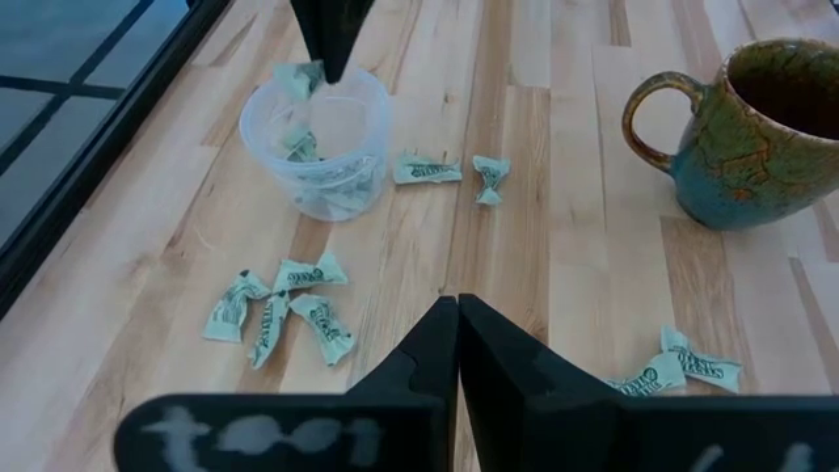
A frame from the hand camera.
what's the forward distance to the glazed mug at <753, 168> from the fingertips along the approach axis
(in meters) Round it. ~0.17m.
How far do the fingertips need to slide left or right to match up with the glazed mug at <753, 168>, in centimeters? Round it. Right by 20cm.
